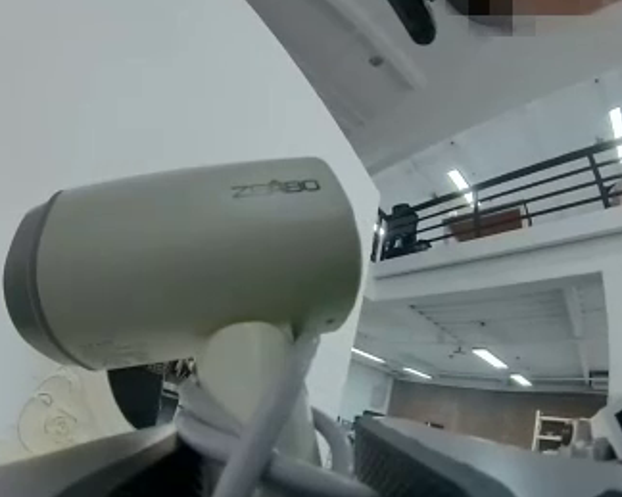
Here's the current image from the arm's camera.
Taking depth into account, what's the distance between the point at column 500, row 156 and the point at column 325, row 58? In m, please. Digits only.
3.19

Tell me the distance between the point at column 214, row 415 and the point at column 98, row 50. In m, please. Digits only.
0.96

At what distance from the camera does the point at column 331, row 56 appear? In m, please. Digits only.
4.05

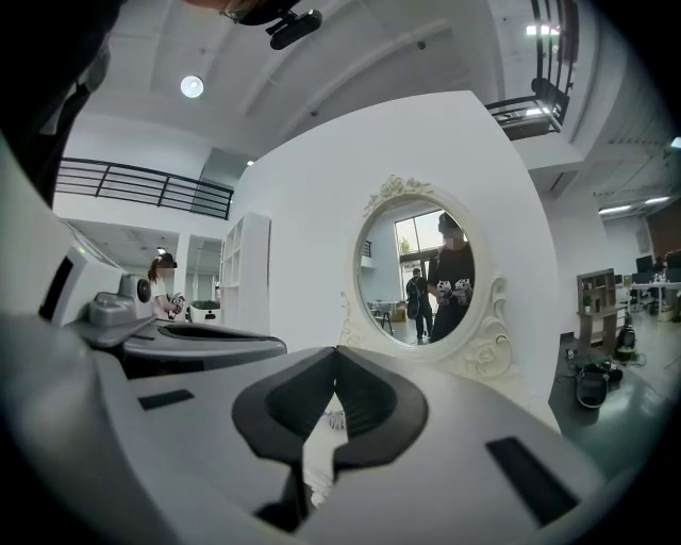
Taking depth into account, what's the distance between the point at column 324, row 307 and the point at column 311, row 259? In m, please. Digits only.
0.29

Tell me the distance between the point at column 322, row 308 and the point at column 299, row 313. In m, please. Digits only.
0.23

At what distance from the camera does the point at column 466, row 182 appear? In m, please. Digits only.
0.42

